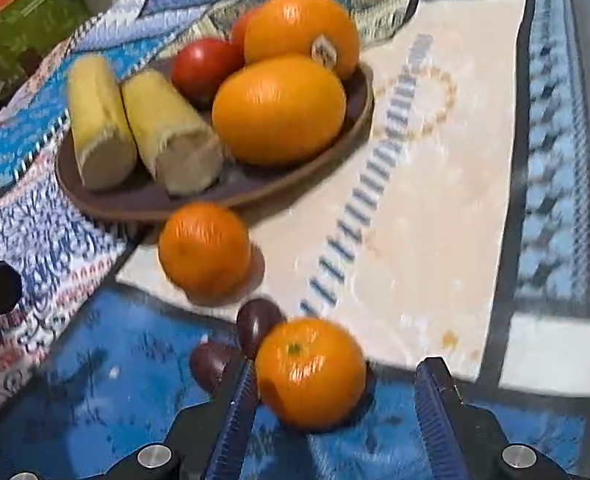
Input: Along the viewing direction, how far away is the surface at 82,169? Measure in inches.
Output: ~8.4 inches
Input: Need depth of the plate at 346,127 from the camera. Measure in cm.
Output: ~22.5 centimetres
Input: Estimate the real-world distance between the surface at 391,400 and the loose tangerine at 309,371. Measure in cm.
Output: ~3.2 centimetres
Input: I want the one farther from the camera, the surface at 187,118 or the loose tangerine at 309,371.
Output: The surface at 187,118
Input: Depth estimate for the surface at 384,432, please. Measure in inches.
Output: ~5.2 inches
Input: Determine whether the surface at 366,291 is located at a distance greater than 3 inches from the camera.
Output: Yep
